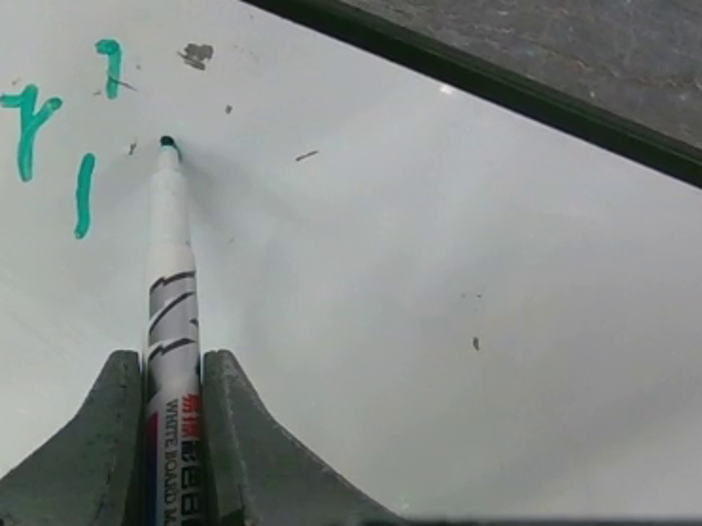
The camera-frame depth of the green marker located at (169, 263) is 147 mm.
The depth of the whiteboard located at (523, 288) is 189 mm.
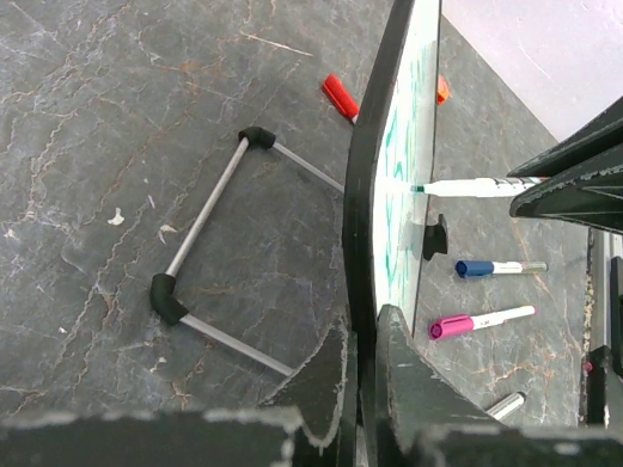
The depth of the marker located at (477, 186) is 258 mm.
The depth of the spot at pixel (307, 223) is 344 mm.
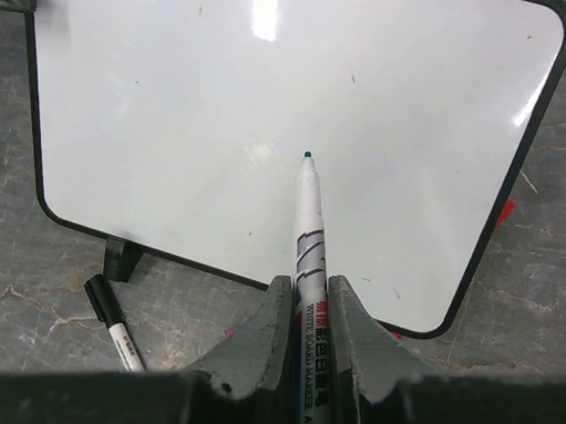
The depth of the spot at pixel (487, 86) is 239 mm.
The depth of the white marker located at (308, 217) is 153 mm.
